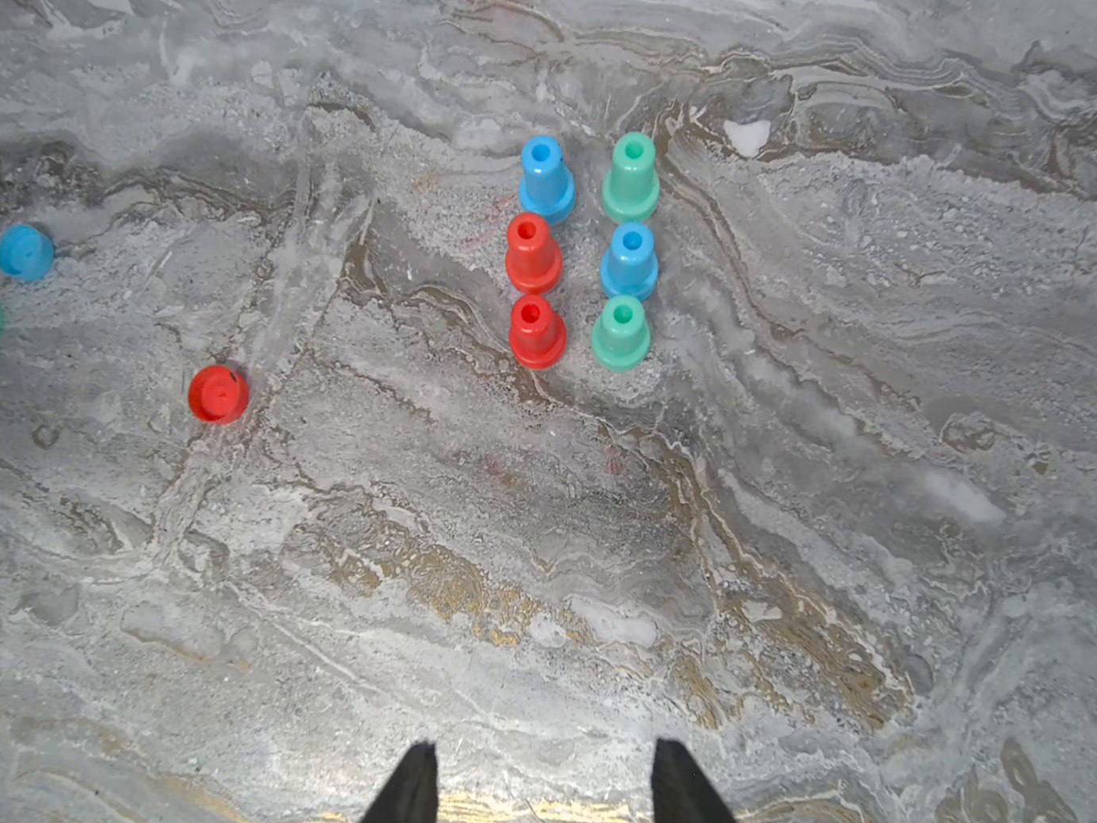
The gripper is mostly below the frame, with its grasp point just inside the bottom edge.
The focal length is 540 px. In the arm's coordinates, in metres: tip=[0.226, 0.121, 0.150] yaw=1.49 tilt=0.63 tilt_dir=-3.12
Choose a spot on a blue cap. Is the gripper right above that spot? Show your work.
Blue cap: pixel (549, 181)
Where the gripper would land: (577, 651)
Gap right in the image ≈ -0.010 m
Gap up in the image ≈ 0.185 m
Image right, in the arm's axes = (cos(yaw), sin(yaw)) = (cos(1.49), sin(1.49)) = (0.081, 0.997)
Image up, in the arm's axes = (-sin(yaw), cos(yaw)) = (-0.997, 0.081)
Move = gap right * image right + gap up * image up = -0.010 * (0.081, 0.997) + 0.185 * (-0.997, 0.081) = (-0.185, 0.005) m
Target = tip + move = (0.226, 0.121) + (-0.185, 0.005) = (0.041, 0.126) m
Length of the move = sqrt((-0.185)^2 + 0.005^2) = 0.185 m
Lined up (within 0.02 m)? 0.185 >= 0.02, so no
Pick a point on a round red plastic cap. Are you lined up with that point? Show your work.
Round red plastic cap: pixel (218, 391)
Where the gripper would land: (577, 651)
Gap right in the image ≈ -0.172 m
Gap up in the image ≈ 0.110 m
Image right, in the arm's axes = (cos(yaw), sin(yaw)) = (cos(1.49), sin(1.49)) = (0.081, 0.997)
Image up, in the arm's axes = (-sin(yaw), cos(yaw)) = (-0.997, 0.081)
Move = gap right * image right + gap up * image up = -0.172 * (0.081, 0.997) + 0.110 * (-0.997, 0.081) = (-0.124, -0.163) m
Target = tip + move = (0.226, 0.121) + (-0.124, -0.163) = (0.102, -0.042) m
Length of the move = sqrt((-0.124)^2 + (-0.163)^2) = 0.205 m
Lined up (within 0.02 m)? 0.205 >= 0.02, so no
